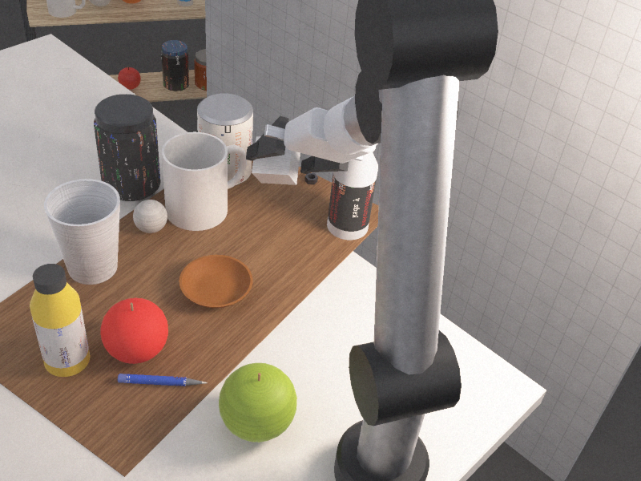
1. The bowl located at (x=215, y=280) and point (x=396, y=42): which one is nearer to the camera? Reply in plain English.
Point (x=396, y=42), it seems.
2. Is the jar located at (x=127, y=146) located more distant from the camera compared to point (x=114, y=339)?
Yes.
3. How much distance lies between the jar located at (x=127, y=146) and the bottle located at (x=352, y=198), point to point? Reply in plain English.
0.290 meters or so.
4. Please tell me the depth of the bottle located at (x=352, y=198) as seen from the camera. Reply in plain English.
Approximately 0.978 meters.
